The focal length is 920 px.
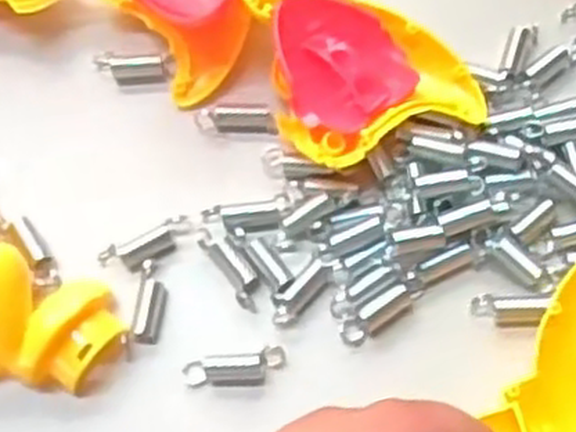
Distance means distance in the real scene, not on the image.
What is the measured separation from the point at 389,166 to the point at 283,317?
55 millimetres

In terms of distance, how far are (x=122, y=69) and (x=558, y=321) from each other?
153 millimetres

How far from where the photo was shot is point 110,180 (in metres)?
0.28

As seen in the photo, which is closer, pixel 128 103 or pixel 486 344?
pixel 486 344

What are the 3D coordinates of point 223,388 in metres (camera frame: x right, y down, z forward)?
(-0.018, 0.048, 0.261)

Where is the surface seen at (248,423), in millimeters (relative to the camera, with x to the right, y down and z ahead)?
(-11, 57, 261)

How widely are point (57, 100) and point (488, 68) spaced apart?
0.447ft

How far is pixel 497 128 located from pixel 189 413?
0.404ft

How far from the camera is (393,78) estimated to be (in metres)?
0.27

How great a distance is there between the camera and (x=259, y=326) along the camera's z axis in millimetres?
265

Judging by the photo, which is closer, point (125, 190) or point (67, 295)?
point (67, 295)

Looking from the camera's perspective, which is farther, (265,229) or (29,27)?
(29,27)

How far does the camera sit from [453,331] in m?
0.27

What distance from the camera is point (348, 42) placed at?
27.4 cm

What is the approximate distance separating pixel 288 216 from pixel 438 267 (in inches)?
1.80

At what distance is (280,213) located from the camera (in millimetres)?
270

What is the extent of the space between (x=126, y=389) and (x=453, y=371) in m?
0.09

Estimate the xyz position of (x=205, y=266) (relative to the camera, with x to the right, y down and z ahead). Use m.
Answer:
(-0.024, 0.015, 0.273)

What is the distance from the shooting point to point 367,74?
0.27 metres

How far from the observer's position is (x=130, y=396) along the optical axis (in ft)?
0.87

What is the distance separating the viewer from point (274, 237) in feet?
0.89
